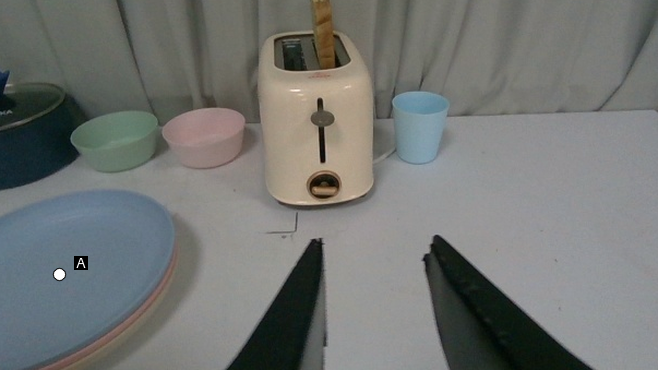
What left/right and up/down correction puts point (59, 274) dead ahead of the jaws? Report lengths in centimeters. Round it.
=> left by 27 cm and down by 26 cm
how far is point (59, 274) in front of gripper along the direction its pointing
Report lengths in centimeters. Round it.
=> 23 cm
